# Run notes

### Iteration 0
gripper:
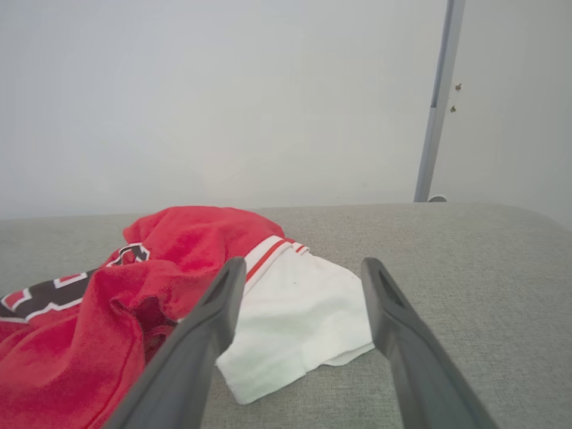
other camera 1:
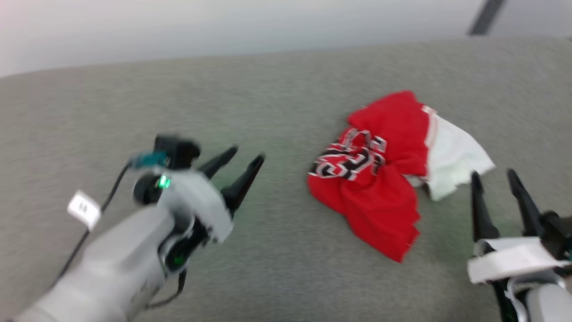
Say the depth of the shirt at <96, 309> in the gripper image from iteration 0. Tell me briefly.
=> Maybe 14.2 cm.

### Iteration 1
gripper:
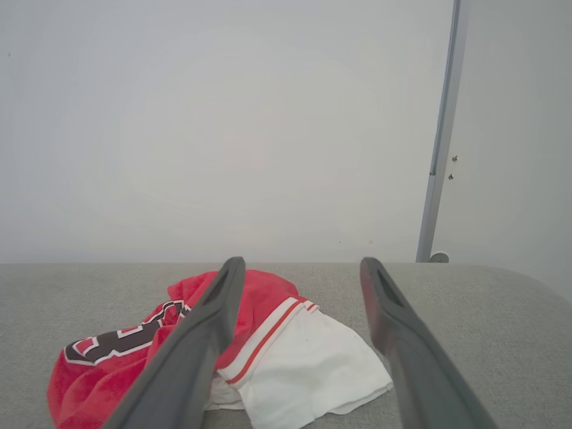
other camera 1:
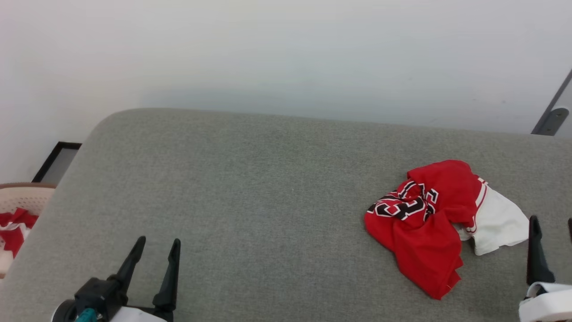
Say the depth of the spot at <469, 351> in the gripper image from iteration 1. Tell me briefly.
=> 27.0 cm or so.
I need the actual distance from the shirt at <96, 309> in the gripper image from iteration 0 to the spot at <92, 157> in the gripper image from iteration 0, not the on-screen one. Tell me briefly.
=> About 47.3 cm apart.
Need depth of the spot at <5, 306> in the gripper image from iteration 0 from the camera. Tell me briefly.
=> Roughly 17.7 cm.
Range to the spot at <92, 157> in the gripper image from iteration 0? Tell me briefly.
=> Estimated at 52.0 cm.
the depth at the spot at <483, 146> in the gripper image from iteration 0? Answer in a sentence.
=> I'd say 54.7 cm.
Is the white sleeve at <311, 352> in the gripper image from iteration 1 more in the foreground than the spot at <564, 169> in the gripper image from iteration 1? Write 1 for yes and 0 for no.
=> 1
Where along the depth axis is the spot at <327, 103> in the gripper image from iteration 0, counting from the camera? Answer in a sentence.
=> The depth is 47.5 cm.
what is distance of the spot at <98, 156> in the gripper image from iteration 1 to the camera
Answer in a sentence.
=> I'd estimate 55.6 cm.
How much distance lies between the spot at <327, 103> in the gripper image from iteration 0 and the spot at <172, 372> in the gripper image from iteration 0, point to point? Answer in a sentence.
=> It's about 46.9 cm.
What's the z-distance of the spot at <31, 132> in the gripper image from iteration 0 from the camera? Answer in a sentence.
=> Its depth is about 50.2 cm.
